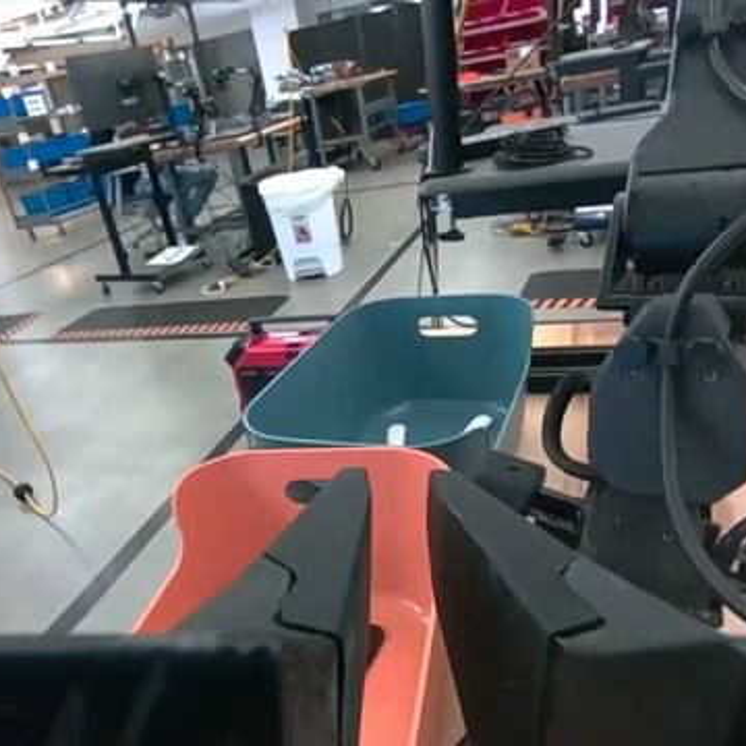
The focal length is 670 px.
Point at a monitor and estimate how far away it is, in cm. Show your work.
Position in the image: (112, 75)
Endpoints: (76, 97), (159, 77)
Size in the image = √((159 − 76)² + (97 − 77)²) = 85 px
True size ≈ 52.7 cm
Depth = focal length × true size / size in the image = 670 × 52.7 / 85 = 415.4 cm
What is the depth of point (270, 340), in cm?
223.7
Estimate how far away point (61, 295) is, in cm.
478.6
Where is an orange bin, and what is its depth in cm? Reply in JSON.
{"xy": [237, 508], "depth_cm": 45.7}
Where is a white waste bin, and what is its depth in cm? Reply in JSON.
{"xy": [297, 193], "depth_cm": 380.5}
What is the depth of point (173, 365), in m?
3.274
